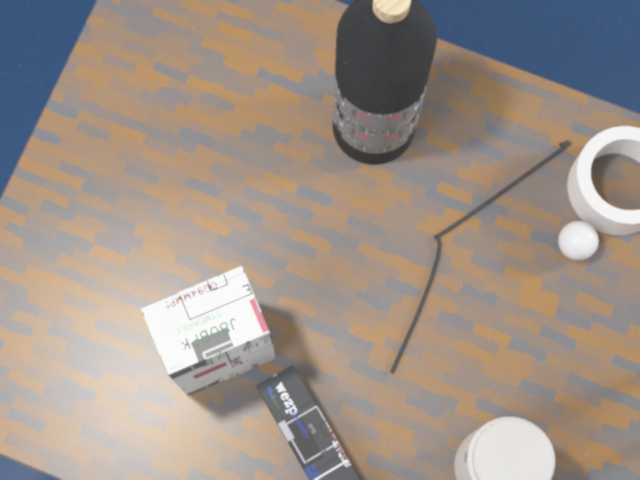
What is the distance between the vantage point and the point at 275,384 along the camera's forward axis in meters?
1.152

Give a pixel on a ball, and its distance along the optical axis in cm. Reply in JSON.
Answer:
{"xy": [578, 240], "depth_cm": 118.9}

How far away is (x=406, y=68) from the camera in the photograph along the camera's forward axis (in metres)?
1.013

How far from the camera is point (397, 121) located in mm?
1123

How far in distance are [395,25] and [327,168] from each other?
0.297 meters

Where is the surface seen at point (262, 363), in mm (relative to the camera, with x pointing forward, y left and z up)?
(1192, 58, -124)

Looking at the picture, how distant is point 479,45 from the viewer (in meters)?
2.023

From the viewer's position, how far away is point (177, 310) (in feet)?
3.417

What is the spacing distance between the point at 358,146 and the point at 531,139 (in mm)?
193

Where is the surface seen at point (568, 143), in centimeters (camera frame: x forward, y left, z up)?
(124.9, -26.2, 10.2)

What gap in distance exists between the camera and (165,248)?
1225 millimetres

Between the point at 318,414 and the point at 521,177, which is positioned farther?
the point at 521,177

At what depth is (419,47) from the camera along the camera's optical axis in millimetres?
1007

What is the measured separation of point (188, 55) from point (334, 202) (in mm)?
227

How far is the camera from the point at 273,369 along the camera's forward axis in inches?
47.08

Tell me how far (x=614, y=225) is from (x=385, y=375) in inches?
10.90

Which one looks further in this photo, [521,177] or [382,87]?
[521,177]
